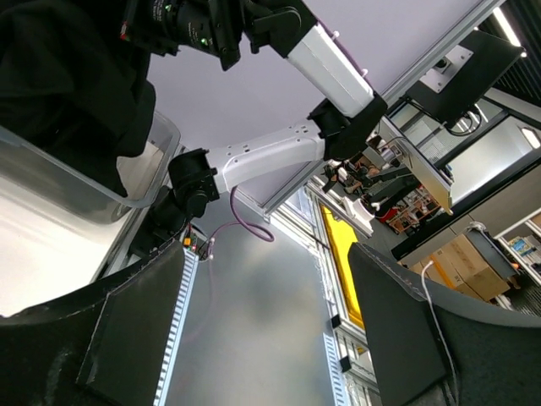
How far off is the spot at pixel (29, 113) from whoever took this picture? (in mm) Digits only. 403
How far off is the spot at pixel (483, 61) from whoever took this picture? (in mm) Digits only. 773
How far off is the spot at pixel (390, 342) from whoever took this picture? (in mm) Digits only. 99
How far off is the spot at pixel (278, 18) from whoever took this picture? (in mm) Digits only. 342
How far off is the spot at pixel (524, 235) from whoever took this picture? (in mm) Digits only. 3858
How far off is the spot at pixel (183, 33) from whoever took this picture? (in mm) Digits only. 363
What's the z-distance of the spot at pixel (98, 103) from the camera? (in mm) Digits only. 447
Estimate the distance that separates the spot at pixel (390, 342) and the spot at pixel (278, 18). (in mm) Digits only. 341
